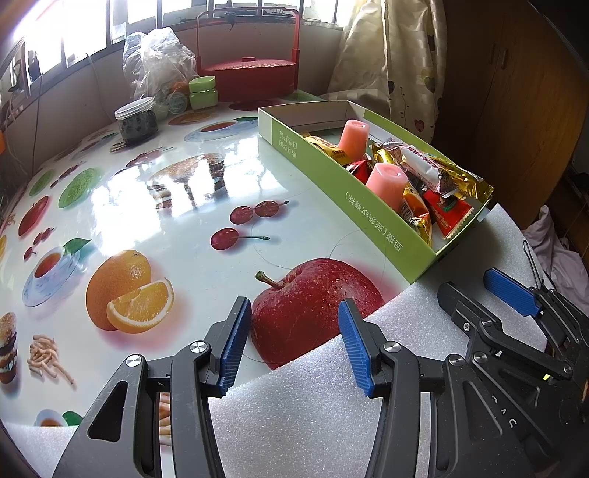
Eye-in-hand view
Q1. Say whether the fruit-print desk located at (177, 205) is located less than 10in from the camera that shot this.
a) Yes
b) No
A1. a

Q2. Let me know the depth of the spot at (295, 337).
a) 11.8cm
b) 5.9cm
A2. a

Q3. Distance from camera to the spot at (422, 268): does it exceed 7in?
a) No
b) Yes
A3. a

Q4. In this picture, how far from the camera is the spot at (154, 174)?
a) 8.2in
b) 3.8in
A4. a

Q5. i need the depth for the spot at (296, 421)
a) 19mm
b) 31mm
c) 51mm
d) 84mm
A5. d

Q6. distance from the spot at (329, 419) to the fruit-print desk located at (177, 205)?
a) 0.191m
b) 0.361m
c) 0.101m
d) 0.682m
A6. a

